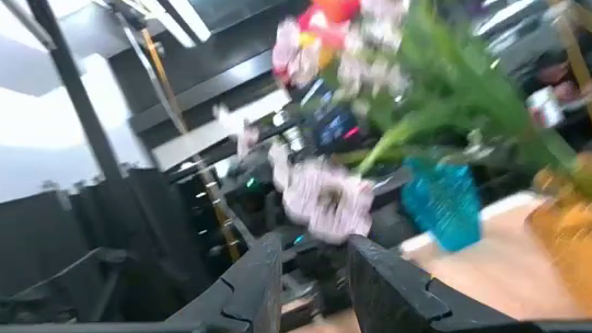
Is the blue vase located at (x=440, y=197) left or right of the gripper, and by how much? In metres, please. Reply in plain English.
To line the gripper up with the blue vase located at (x=440, y=197), it needs to move 0.181 m to the right.
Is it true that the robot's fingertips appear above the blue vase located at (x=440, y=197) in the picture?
No.
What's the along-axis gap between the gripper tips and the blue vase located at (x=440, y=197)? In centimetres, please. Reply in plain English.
The gripper's remaining advance to be level with the blue vase located at (x=440, y=197) is 31.3 cm.
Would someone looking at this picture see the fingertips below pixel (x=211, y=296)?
No.
